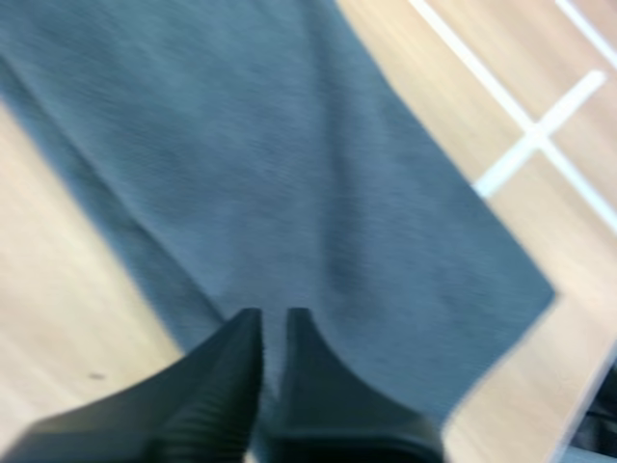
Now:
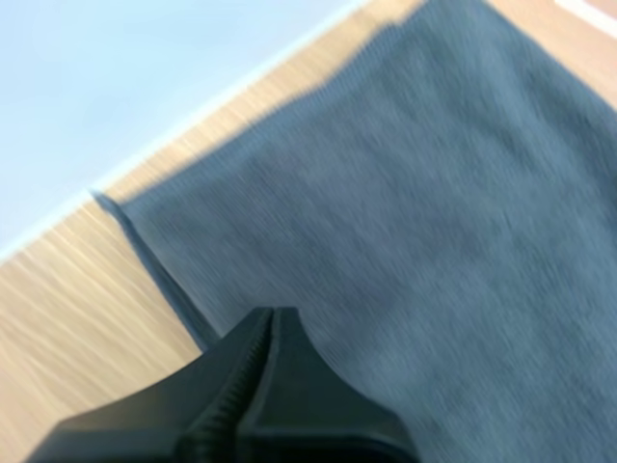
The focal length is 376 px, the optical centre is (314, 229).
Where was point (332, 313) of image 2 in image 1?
[73, 55]
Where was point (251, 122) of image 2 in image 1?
out of view
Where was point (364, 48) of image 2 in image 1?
out of view
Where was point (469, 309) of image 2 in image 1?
[184, 82]
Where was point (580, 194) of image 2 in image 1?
[298, 41]
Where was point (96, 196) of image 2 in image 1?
out of view
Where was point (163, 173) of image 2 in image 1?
out of view
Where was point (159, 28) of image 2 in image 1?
out of view
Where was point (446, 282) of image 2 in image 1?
[173, 62]
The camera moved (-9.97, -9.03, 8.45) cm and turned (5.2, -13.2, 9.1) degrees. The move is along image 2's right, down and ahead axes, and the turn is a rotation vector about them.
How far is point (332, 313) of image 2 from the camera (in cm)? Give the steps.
In image 1: (73, 55)
Lens distortion: small
With the camera's turn undone = (73, 55) rotated by (-5.2, 13.2, -9.1) degrees = (168, 139)
Shift in y = 139 - 313 = -174 px
Pixels from centre = 139 - 229 = -90 px
Depth = (focal length * move down - pixels from centre * move ahead) / shift = (376 * (-9.03) - (-90) * 8.45) / (-174) = (-3395.28 - (-760.5)) / (-174) = -2634.78 / (-174) = 15.1 cm
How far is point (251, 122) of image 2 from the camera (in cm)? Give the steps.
In image 1: out of view, so can't triangulate
Depth ~ 18.2 cm
